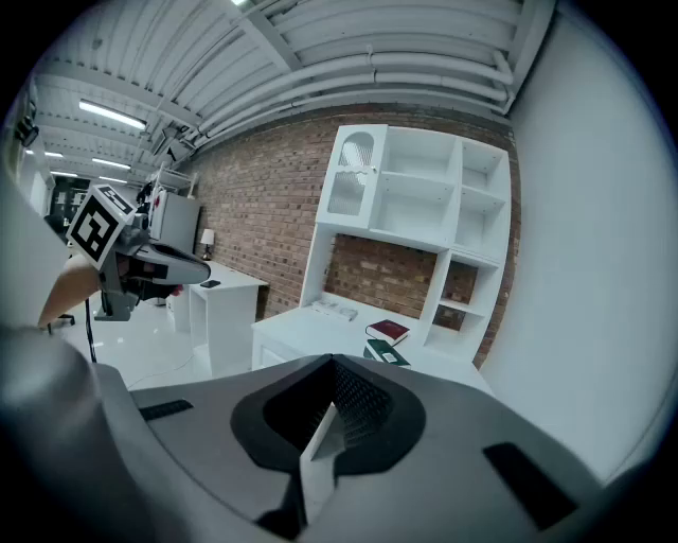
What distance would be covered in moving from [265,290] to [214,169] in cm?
206.8

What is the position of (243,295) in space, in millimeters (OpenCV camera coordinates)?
(-731, 156, 1147)

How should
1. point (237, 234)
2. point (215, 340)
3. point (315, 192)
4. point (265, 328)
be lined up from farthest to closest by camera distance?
point (237, 234) → point (315, 192) → point (215, 340) → point (265, 328)

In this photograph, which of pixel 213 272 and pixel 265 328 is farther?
pixel 213 272

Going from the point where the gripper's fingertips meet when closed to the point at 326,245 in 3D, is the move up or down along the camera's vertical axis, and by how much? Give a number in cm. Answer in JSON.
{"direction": "up", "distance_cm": 25.3}

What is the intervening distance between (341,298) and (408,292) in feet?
1.49

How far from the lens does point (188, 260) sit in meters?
0.19

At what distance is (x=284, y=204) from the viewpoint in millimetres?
1322

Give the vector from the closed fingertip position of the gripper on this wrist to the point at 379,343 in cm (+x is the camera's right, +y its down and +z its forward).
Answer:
(16.6, 19.6, 44.7)

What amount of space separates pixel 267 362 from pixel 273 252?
3.288 ft

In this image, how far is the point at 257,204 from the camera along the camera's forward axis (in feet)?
4.71

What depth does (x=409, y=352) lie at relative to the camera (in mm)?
659

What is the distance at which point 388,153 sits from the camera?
0.83 metres

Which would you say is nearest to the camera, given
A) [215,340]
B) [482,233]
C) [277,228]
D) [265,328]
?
[265,328]

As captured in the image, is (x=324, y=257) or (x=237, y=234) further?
(x=237, y=234)

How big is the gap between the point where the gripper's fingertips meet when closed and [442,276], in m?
0.78

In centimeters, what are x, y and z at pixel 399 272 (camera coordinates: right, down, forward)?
(42.3, -2.2, 103.0)

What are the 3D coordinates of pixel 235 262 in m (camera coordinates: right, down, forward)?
(-1.086, -0.139, 1.559)

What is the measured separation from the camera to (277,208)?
135.1cm

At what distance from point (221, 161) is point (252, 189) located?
104.0 cm

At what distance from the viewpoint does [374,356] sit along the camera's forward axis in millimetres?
498

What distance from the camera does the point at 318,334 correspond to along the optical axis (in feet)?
2.20

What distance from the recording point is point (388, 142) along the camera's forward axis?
0.77 metres

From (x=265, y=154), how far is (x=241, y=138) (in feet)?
2.49

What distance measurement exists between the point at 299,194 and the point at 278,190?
0.26 metres

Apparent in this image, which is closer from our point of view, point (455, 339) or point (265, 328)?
point (265, 328)

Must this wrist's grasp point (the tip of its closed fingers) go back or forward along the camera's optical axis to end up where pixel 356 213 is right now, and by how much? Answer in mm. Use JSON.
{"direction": "forward", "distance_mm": 684}
